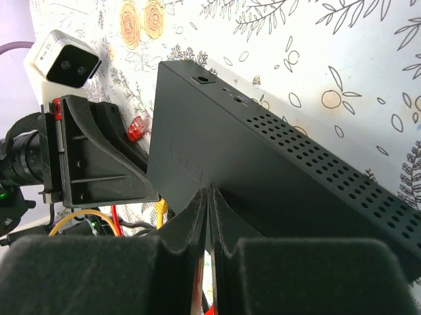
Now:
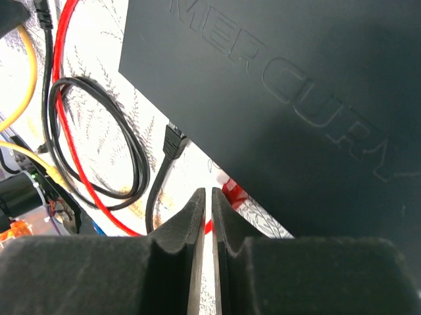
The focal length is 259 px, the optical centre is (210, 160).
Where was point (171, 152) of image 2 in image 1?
hidden
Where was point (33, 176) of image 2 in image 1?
[93, 224]
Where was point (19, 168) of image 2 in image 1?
[84, 216]
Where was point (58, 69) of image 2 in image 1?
hidden
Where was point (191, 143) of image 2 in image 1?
hidden
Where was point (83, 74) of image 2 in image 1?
hidden
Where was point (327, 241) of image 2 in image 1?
on the gripper
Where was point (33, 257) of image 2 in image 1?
on the gripper
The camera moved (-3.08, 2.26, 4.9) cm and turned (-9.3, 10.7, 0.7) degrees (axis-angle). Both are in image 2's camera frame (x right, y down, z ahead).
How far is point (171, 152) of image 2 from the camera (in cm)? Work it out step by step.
In image 1: hidden, so can't triangulate
Estimated depth ≈ 15.5 cm
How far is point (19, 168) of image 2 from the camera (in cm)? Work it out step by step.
In image 1: (84, 216)
Lens distortion: small
With the camera's turn undone = (84, 216) rotated by (9.3, -10.7, -0.7) degrees = (22, 179)
Parallax in y = 179 - 168 = 11 px
Pixels from centre = 179 - 160 = 19 px
Depth = (focal length * move down - pixels from centre * move ahead) / parallax = (259 * 2.26 - 19 * 4.9) / 11 = (585.34 - 93.1) / 11 = 492.24 / 11 = 44.7 cm
